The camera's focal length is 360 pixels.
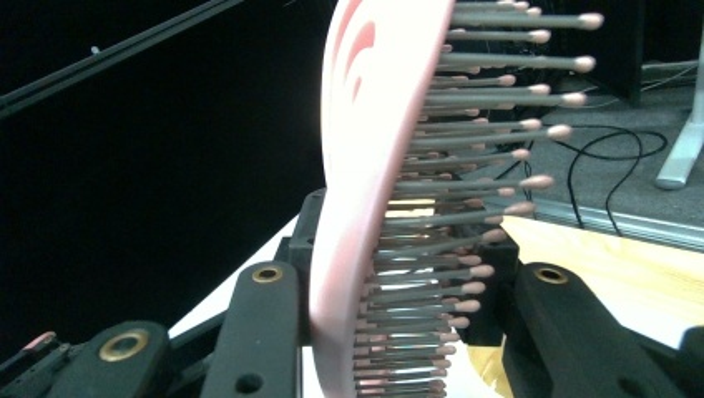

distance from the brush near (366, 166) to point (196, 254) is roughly 123 cm
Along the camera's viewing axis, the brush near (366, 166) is 5 cm out.
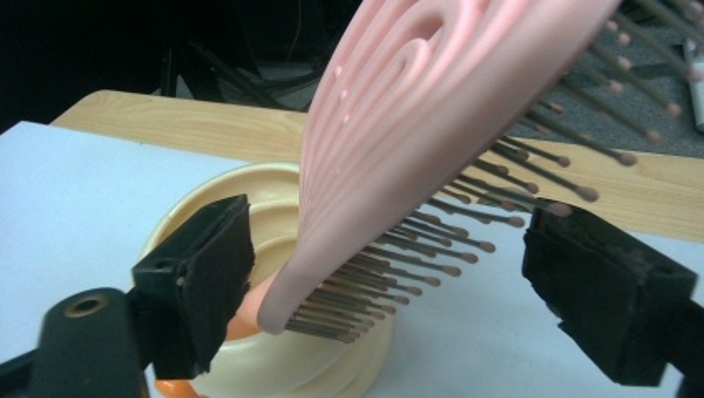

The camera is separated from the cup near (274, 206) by 17 cm.
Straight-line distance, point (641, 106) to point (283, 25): 123 cm.
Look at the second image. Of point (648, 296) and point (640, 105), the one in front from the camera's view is point (648, 296).
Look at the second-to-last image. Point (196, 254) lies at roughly 116 cm from the camera.
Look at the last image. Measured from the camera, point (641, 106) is 115 cm away.
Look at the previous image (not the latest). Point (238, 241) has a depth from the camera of 126 cm.
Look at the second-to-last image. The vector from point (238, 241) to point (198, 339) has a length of 126 cm.
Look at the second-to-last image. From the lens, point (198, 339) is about 6 cm away.
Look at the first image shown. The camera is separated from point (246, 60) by 116 cm.
